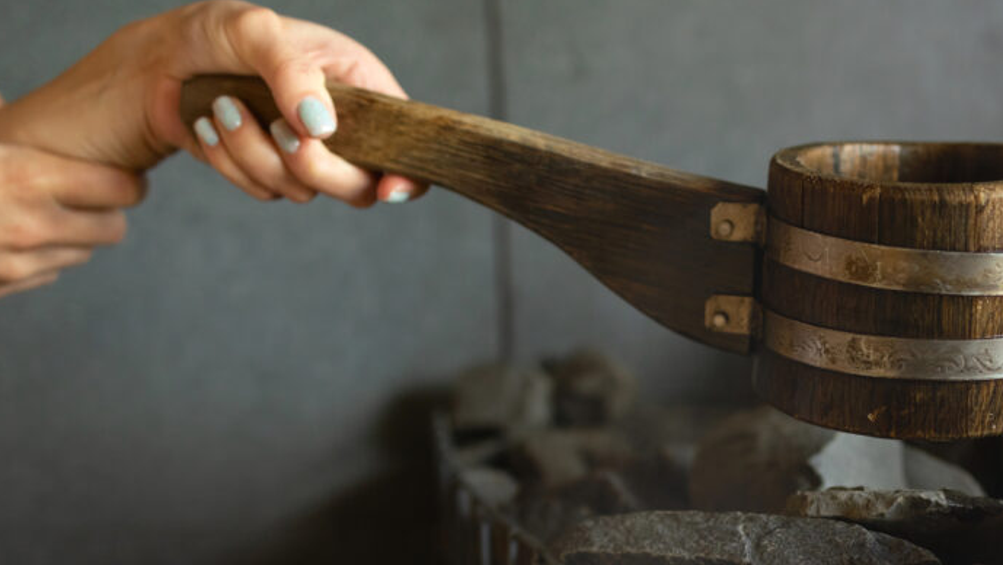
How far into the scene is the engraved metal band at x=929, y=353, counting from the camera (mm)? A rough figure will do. 721
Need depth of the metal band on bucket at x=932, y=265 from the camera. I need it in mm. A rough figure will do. 708
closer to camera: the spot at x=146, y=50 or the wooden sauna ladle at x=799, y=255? wooden sauna ladle at x=799, y=255
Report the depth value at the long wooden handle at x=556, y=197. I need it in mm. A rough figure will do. 809
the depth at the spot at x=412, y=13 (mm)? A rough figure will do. 1168
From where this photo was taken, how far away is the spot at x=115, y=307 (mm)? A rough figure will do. 1176
